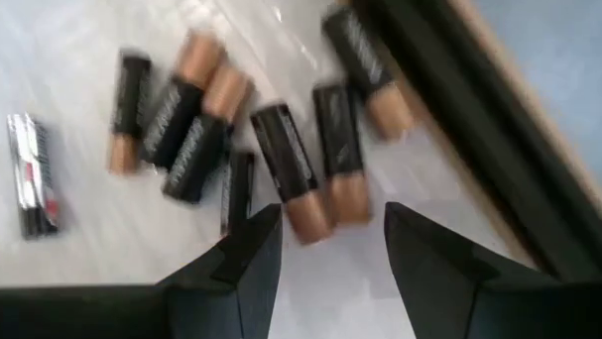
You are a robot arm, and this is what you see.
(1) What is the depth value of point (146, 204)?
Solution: 12.1 centimetres.
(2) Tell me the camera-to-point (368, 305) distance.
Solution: 11.7 centimetres.
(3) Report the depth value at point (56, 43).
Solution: 12.3 centimetres.
